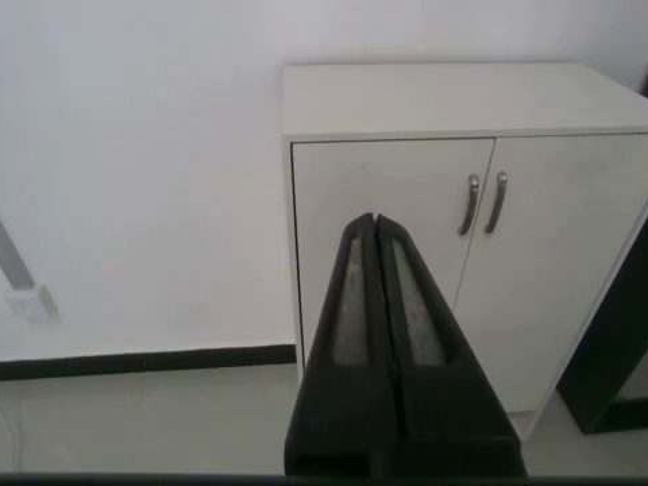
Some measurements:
distance from camera to the white cabinet at (555, 203) (cm) = 64
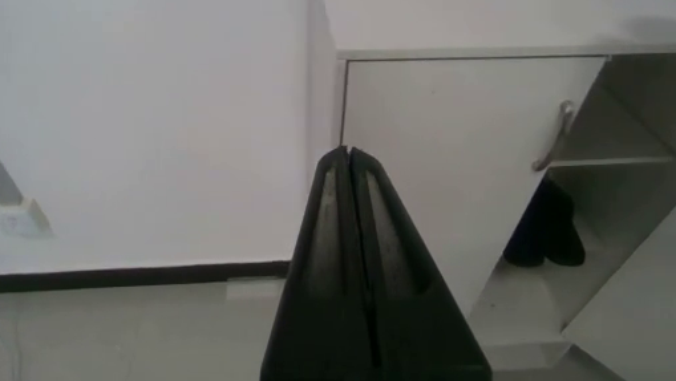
distance from camera to pixel (40, 198) (cm) = 87
